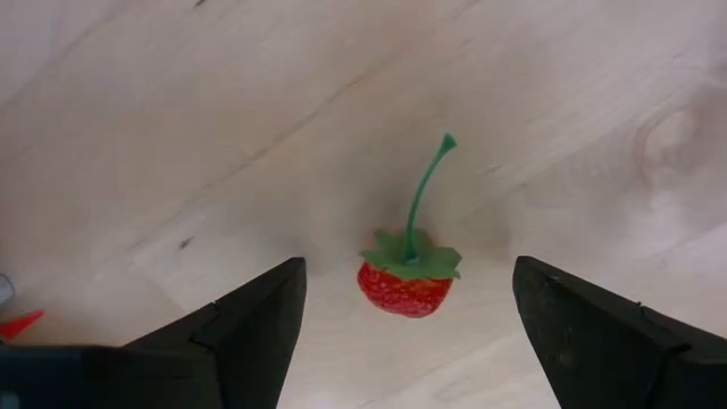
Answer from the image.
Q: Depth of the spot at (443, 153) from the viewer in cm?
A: 10.3 cm.
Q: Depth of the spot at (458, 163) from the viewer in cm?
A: 10.5 cm.
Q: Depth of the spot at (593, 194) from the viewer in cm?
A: 11.2 cm.
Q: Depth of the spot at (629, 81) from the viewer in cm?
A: 9.9 cm.
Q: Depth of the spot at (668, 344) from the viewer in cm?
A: 5.9 cm.
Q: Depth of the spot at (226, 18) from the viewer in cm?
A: 8.7 cm.
